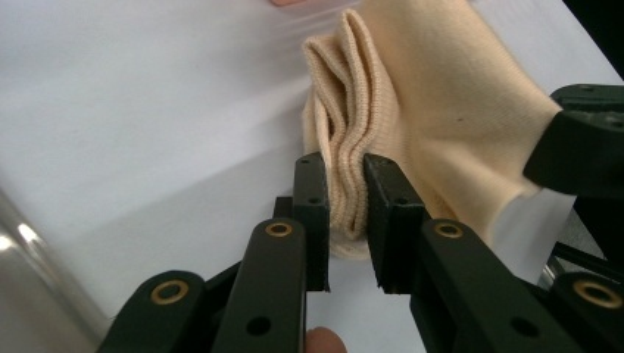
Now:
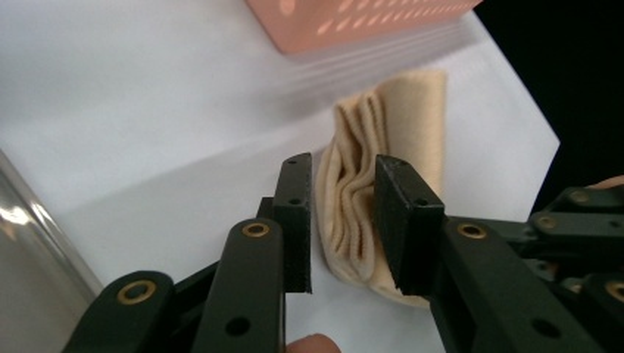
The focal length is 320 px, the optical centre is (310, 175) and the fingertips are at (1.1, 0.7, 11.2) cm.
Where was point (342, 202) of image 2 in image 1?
[337, 162]
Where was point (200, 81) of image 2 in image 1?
[178, 42]
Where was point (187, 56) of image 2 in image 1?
[163, 15]
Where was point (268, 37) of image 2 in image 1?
out of view
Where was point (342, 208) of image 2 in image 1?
[338, 170]
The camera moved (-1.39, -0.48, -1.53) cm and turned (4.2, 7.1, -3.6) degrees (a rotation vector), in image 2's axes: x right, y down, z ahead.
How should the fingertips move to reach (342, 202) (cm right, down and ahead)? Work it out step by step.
Match in image 1: (337, 162)
Lens distortion: small
Corrected for the turn = (337, 162) rotated by (-4.2, -7.1, 3.6) degrees = (297, 186)
Disparity in x = 297 − 342 = -45 px
Pixels from centre = 297 − 310 = -13 px
Depth = (focal length × move right − pixels from centre × move ahead) ÷ disparity = (320 × (-1.39) − (-13) × (-1.53)) ÷ (-45) = (-444.8 − 19.89) ÷ (-45) = -464.69 ÷ (-45) = 10.3 cm
Right of the camera = (x − centre x) × depth ÷ focal length = (342 − 310) × 10.3 ÷ 320 = 1.0 cm
Down from the camera = (y − centre y) × depth ÷ focal length = (202 − 175) × 10.3 ÷ 320 = 0.9 cm
Offset = (right, down, depth) − fingertips = (1.0, 0.9, 10.3) − (1.1, 0.7, 11.2) = (-0.1, 0.2, -0.9) cm
Would the fingertips close on that exact spot? yes
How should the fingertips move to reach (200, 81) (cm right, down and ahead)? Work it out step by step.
Match in image 1: (178, 42)
Lens distortion: small
Corrected for the turn = (178, 42) rotated by (-4.2, -7.1, 3.6) degrees = (142, 52)
Disparity in x = 142 − 200 = -58 px
Pixels from centre = 142 − 310 = -168 px
Depth = (focal length × move right − pixels from centre × move ahead) ÷ disparity = (320 × (-1.39) − (-168) × (-1.53)) ÷ (-58) = (-444.8 − 257.04) ÷ (-58) = -701.84 ÷ (-58) = 12.1 cm
Right of the camera = (x − centre x) × depth ÷ focal length = (200 − 310) × 12.1 ÷ 320 = -4.2 cm
Down from the camera = (y − centre y) × depth ÷ focal length = (81 − 175) × 12.1 ÷ 320 = -3.6 cm
Offset = (right, down, depth) − fingertips = (-4.2, -3.6, 12.1) − (1.1, 0.7, 11.2) = (-5.3, -4.3, 0.9) cm
Would the fingertips close on that exact spot? no
